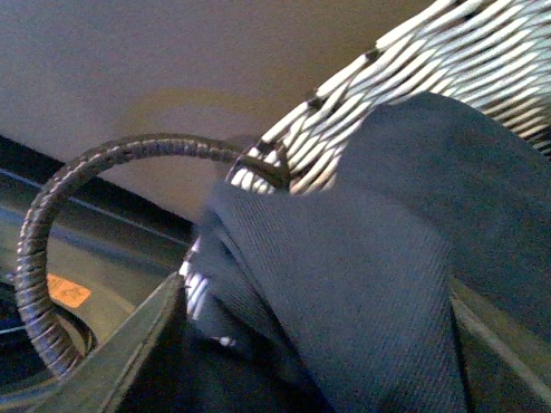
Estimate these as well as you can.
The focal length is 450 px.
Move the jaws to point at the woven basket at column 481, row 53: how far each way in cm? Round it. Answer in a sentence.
Adjust 10 centimetres to the right and 2 centimetres up.
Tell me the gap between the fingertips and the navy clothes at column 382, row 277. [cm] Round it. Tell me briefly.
Approximately 2 centimetres.
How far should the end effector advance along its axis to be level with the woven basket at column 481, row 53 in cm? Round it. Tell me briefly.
About 14 centimetres along the axis.
